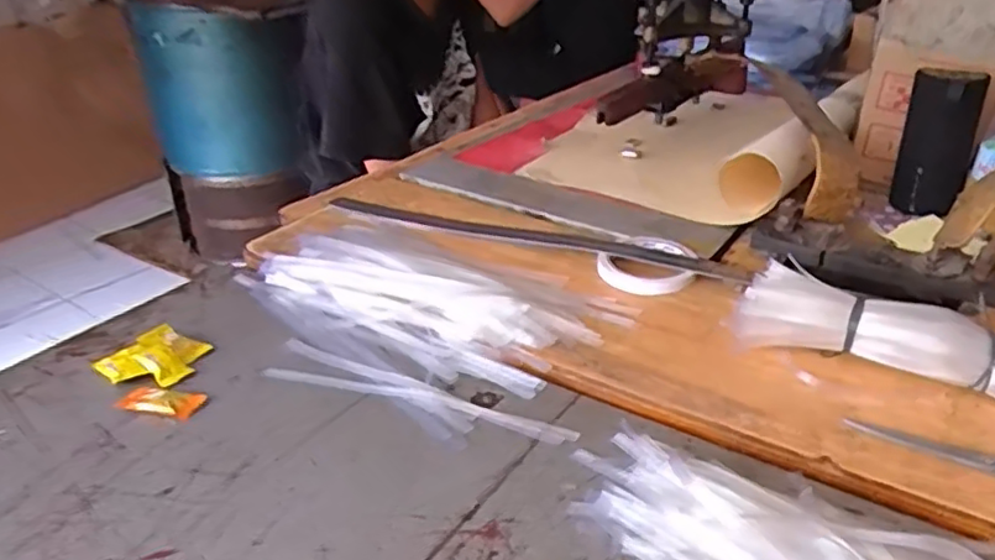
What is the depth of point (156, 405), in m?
0.52
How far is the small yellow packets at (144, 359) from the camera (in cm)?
55.7
